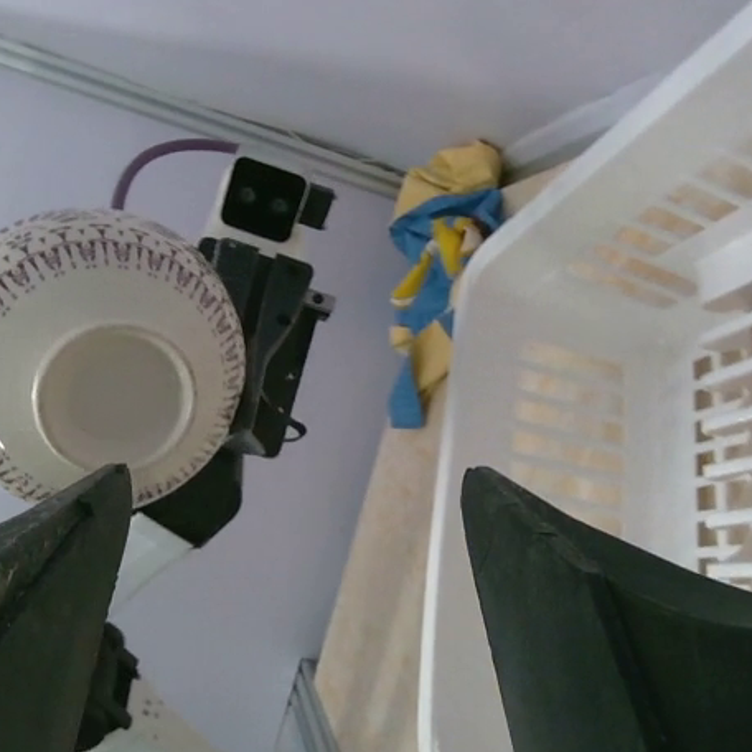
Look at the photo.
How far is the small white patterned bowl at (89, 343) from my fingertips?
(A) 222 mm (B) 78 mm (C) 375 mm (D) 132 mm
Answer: (B) 78 mm
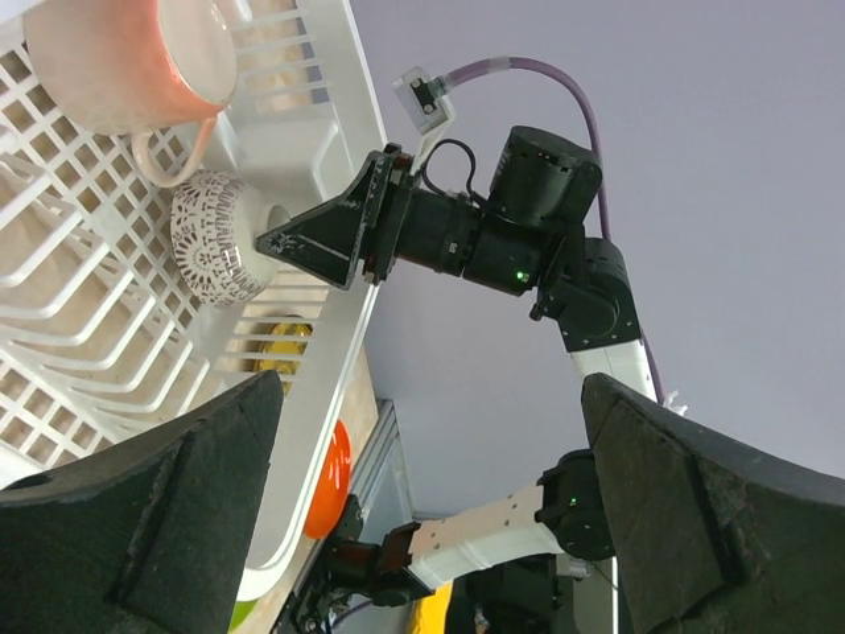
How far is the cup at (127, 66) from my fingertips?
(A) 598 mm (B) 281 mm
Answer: (B) 281 mm
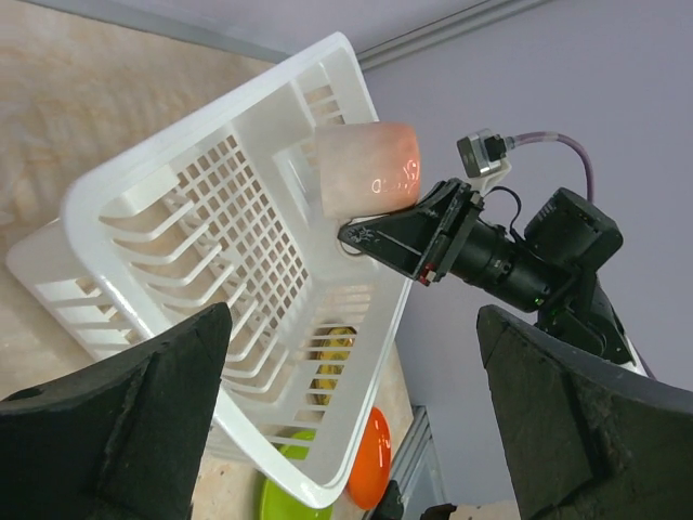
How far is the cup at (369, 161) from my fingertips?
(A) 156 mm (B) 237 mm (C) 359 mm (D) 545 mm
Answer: (B) 237 mm
